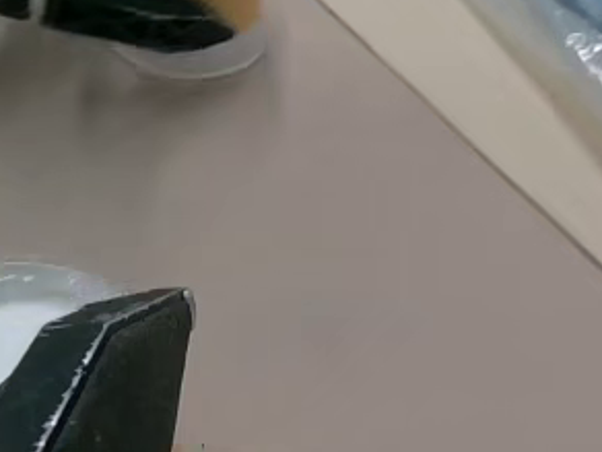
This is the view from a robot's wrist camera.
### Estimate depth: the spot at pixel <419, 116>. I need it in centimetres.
36.7 centimetres.

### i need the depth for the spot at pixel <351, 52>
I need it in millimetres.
It's 398 millimetres away.

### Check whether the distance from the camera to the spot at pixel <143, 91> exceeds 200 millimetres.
yes

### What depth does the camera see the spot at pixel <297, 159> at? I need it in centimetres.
I'd say 33.5 centimetres.

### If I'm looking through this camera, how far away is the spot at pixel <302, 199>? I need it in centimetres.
Maybe 31.8 centimetres.

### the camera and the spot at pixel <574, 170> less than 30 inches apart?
yes

